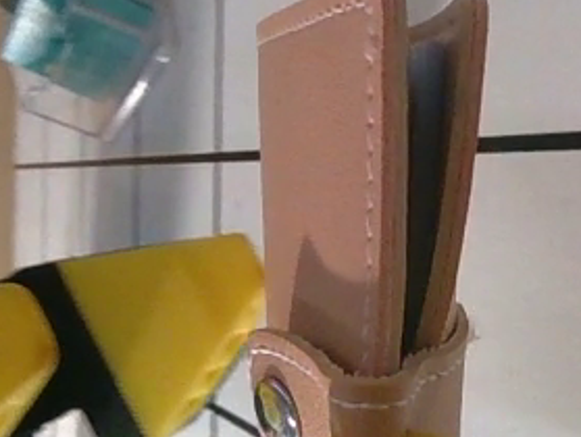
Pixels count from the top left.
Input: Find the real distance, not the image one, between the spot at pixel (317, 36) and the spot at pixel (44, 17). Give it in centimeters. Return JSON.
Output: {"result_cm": 31.8}
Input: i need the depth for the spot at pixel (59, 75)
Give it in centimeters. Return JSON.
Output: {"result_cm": 41.3}
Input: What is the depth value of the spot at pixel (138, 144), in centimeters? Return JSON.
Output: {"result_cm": 41.7}
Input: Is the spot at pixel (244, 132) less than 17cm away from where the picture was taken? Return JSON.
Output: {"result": false}
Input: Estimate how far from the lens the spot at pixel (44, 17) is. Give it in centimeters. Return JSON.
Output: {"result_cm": 37.7}
